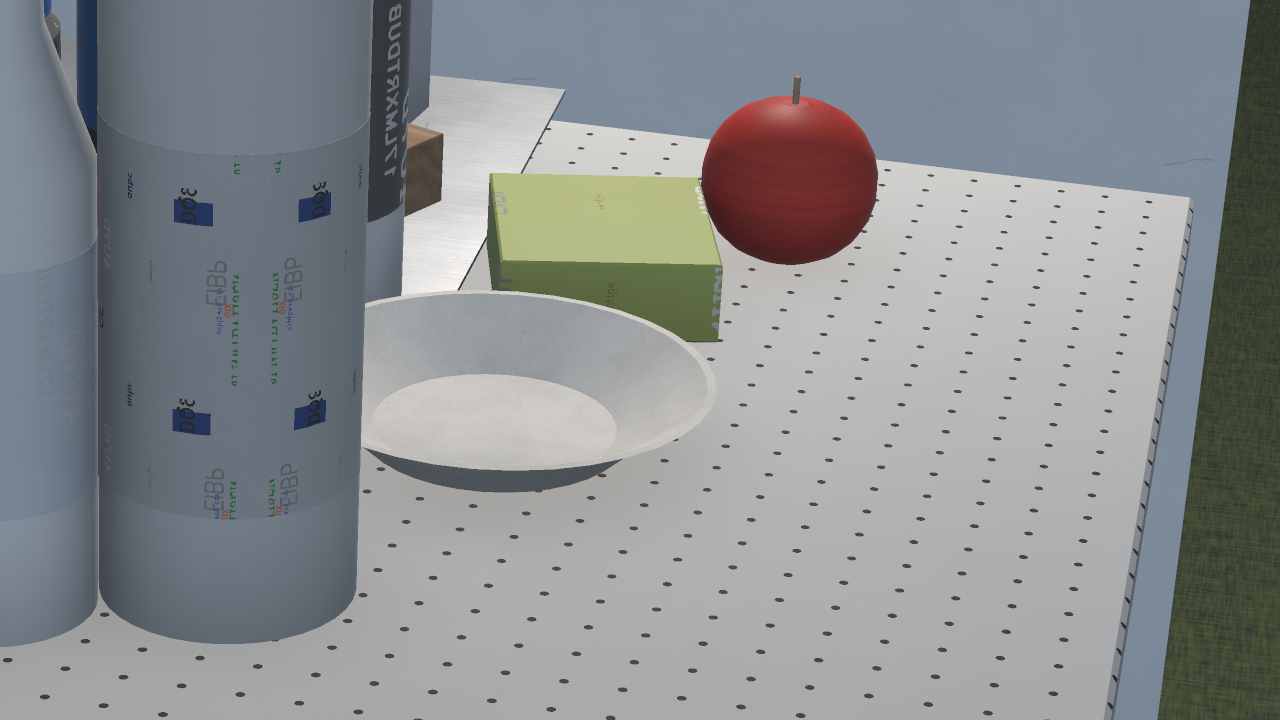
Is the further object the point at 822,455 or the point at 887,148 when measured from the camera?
the point at 887,148

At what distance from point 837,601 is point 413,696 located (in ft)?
0.467

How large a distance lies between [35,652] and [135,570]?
0.121 ft

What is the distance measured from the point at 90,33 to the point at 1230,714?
1.605 m

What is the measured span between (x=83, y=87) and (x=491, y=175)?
0.149 metres

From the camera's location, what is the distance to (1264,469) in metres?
3.127

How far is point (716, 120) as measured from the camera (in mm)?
1804

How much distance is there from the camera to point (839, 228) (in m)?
1.320

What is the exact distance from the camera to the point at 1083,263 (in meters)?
1.362

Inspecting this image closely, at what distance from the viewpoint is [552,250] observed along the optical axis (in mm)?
1266

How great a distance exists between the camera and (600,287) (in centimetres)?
126.1

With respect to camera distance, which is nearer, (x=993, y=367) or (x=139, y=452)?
(x=139, y=452)

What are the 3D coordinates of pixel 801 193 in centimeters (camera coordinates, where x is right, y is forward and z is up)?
(5.8, 130.9, 5.9)

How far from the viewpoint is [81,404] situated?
1032mm

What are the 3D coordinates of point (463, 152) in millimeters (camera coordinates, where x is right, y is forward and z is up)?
(-69, 1427, 81)

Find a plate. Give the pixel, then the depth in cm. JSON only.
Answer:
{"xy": [521, 388], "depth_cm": 121.5}

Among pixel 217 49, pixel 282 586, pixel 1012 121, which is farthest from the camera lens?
pixel 1012 121

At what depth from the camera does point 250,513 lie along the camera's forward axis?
3.405 ft
